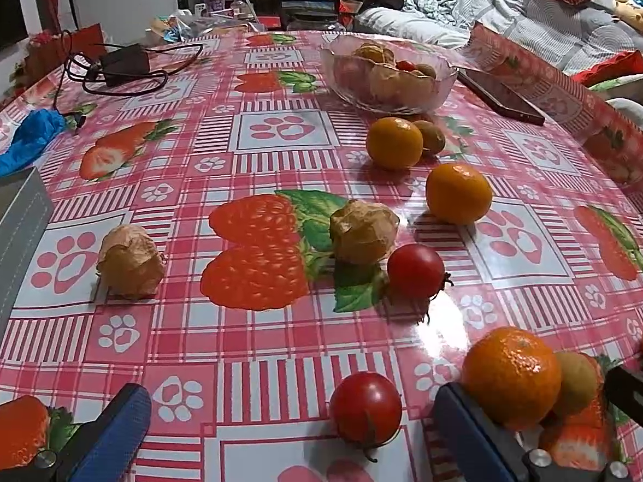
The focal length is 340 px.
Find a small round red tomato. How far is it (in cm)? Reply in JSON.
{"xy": [416, 270], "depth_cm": 12.5}
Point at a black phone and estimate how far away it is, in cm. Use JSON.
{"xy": [485, 85], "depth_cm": 32.2}
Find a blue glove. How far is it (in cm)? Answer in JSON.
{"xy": [42, 124], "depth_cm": 23.4}
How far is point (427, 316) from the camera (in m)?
0.131
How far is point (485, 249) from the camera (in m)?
0.154
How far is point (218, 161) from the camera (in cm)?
20.1
